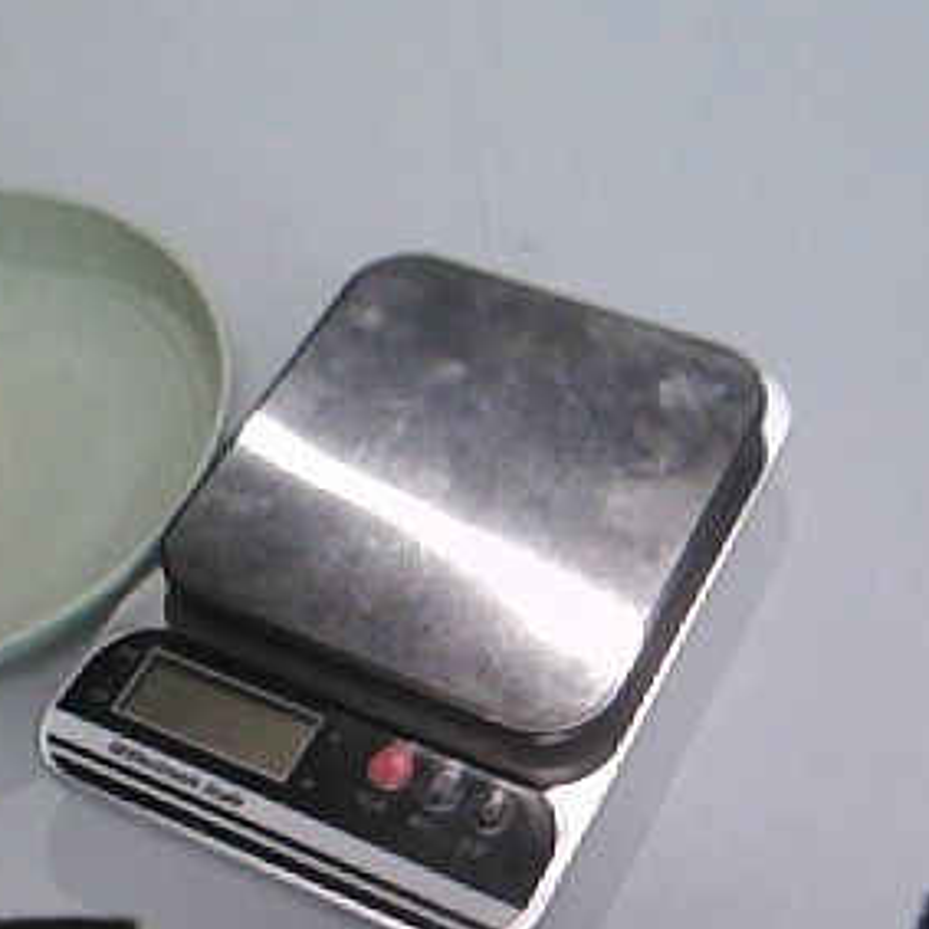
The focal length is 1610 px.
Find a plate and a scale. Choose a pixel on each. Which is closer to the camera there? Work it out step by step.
Plate: pixel (90, 425), depth ≈ 51.4 cm
Scale: pixel (382, 668), depth ≈ 41.5 cm
Compare the depths: 41.5 < 51.4
Answer: scale
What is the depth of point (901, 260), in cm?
54.8
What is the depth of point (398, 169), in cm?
59.3
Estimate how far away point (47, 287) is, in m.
0.550
